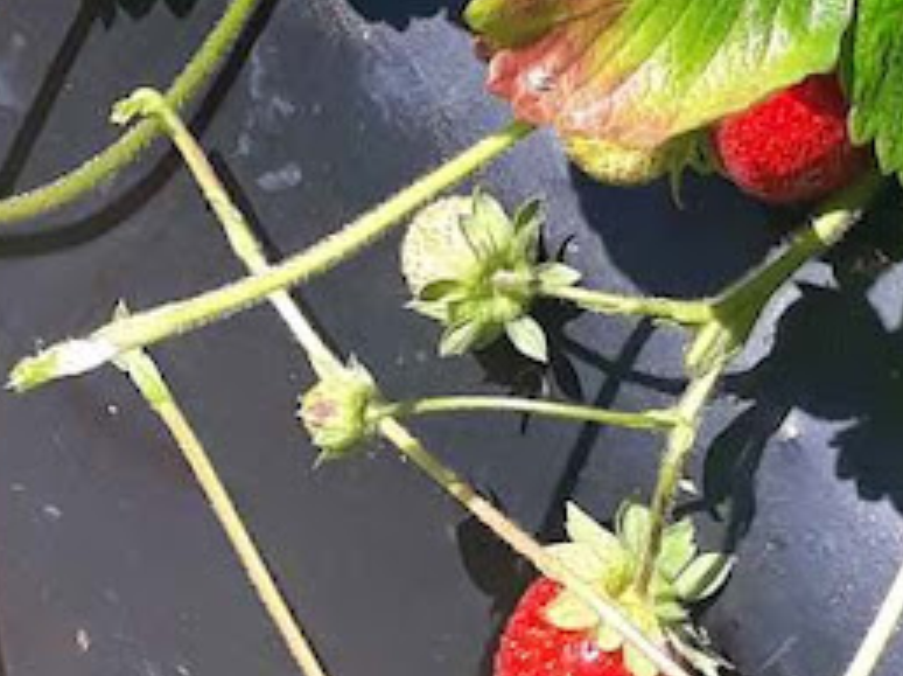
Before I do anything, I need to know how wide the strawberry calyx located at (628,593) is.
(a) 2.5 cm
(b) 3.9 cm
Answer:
(a)
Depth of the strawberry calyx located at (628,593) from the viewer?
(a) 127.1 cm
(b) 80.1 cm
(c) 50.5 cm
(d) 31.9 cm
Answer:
(c)
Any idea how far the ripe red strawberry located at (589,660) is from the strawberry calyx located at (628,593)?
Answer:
1.0 cm
